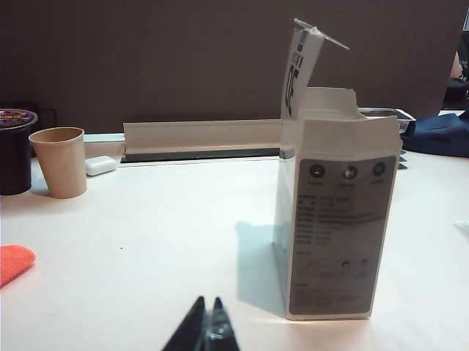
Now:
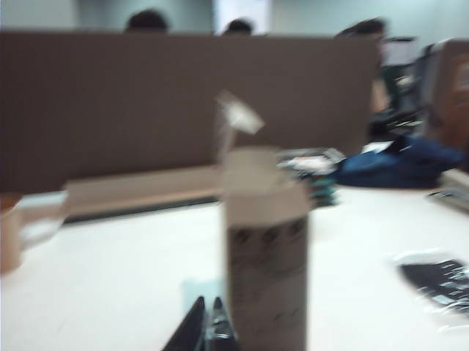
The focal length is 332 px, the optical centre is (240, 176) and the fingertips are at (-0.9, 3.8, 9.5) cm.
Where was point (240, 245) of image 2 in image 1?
[312, 181]
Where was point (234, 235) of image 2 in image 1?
[306, 169]
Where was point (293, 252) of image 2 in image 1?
[374, 196]
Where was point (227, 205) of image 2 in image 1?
[302, 134]
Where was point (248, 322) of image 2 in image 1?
[311, 266]
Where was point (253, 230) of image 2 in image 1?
[330, 165]
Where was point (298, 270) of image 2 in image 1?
[377, 216]
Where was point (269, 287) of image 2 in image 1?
[340, 230]
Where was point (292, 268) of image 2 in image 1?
[370, 214]
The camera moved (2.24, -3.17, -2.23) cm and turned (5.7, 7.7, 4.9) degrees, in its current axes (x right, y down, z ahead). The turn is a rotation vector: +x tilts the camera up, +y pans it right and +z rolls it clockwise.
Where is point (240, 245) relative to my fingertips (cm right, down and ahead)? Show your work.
Same point in image 1: (312, 181)
Lens distortion: small
Corrected for the turn = (312, 181) rotated by (-5.7, -7.7, -4.9) degrees = (268, 210)
Shift in y = 210 - 245 = -35 px
Pixels from centre = 210 - 176 = 34 px
Depth = (focal length * move down - pixels from centre * move ahead) / shift = (332 * (-3.17) - 34 * (-2.23)) / (-35) = (-1052.44 - (-75.82)) / (-35) = -976.62 / (-35) = 27.9 cm
Right of the camera = (x - centre x) * depth / focal length = (240 - 240) * 27.9 / 332 = 0.0 cm
Down from the camera = (y - centre y) * depth / focal length = (245 - 176) * 27.9 / 332 = 5.8 cm
Offset = (right, down, depth) - fingertips = (0.0, 5.8, 27.9) - (-0.9, 3.8, 9.5) = (0.9, 2.0, 18.4) cm
If I closed now, would that point be between the fingertips? no
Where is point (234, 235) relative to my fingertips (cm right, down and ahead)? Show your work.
Same point in image 1: (306, 169)
Lens distortion: small
Corrected for the turn = (306, 169) rotated by (-5.7, -7.7, -4.9) degrees = (261, 198)
Shift in y = 198 - 235 = -37 px
Pixels from centre = 198 - 176 = 22 px
Depth = (focal length * move down - pixels from centre * move ahead) / shift = (332 * (-3.17) - 22 * (-2.23)) / (-37) = (-1052.44 - (-49.06)) / (-37) = -1003.38 / (-37) = 27.1 cm
Right of the camera = (x - centre x) * depth / focal length = (234 - 240) * 27.1 / 332 = -0.5 cm
Down from the camera = (y - centre y) * depth / focal length = (235 - 176) * 27.1 / 332 = 4.8 cm
Offset = (right, down, depth) - fingertips = (-0.5, 4.8, 27.1) - (-0.9, 3.8, 9.5) = (0.4, 1.0, 17.6) cm
If I closed now, would that point be between the fingertips? no
